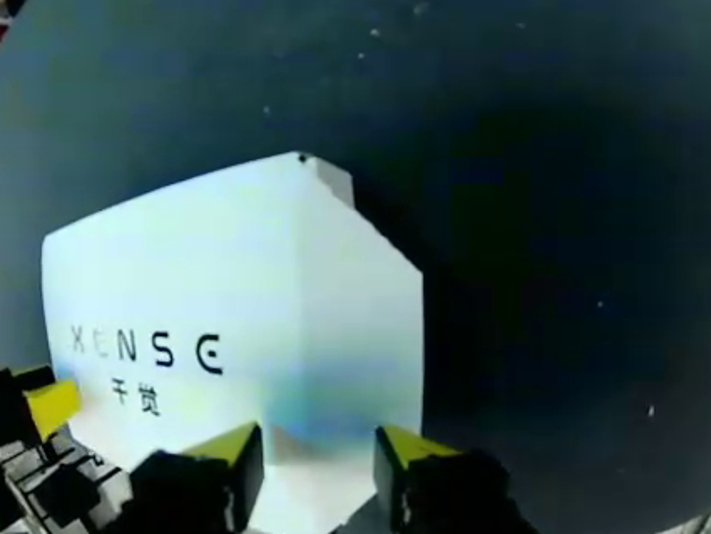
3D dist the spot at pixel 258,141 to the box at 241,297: 8.0 cm
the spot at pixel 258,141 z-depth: 15.0 cm
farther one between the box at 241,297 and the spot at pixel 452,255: the spot at pixel 452,255
